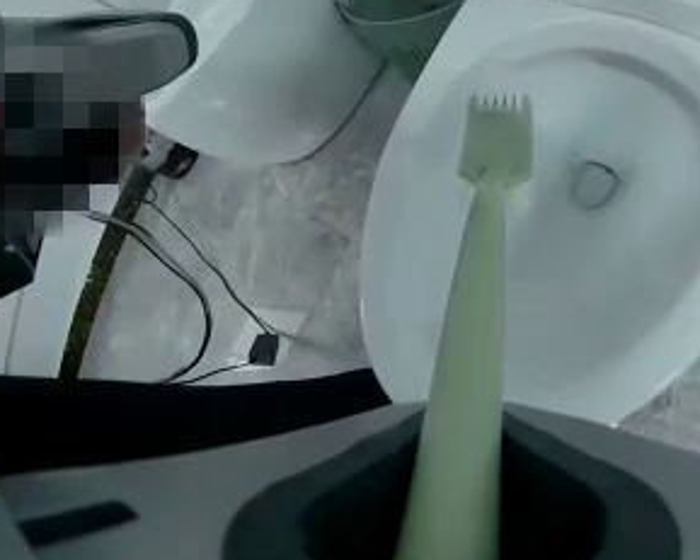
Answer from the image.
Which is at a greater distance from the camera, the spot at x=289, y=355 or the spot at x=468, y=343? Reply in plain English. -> the spot at x=289, y=355
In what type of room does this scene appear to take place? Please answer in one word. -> Bathroom
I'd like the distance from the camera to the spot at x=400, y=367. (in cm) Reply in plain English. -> It's about 30.6cm away.
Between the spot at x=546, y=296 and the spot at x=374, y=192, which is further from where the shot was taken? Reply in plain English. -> The spot at x=546, y=296 is farther.
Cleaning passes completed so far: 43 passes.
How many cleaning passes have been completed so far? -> A total of 43 passes have been completed so far.
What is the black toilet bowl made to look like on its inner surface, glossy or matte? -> The bowl is white, not black; its surface is glossy.
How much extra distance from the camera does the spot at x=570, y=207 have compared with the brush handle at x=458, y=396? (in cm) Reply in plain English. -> It's 36.2cm deeper.
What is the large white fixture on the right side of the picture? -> A toilet bowl
